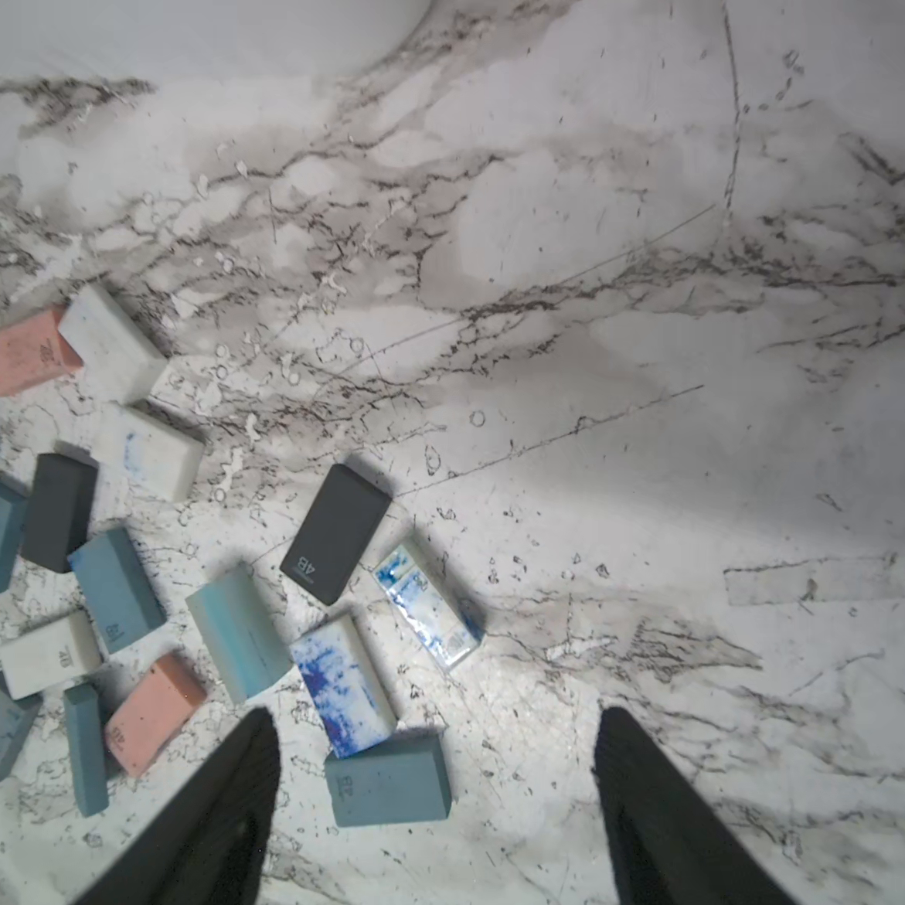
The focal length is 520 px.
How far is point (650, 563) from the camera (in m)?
0.178
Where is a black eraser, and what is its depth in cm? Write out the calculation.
Pixel: (348, 507)
Edge pixels: (304, 588), (364, 479)
Apparent size = sqrt((364 - 304)^2 + (588 - 479)^2) = 124 px
Actual size: about 4.6 cm
Distance from the camera = focal length * actual size / apparent size = 520 * 4.6 / 124 = 19.3 cm
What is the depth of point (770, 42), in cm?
16.5
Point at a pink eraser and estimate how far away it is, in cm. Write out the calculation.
Pixel: (168, 693)
Edge pixels: (116, 757), (188, 670)
Apparent size = sqrt((188 - 116)^2 + (757 - 670)^2) = 113 px
Actual size: about 4.7 cm
Distance from the camera = focal length * actual size / apparent size = 520 * 4.7 / 113 = 21.6 cm
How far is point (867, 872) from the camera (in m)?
0.164
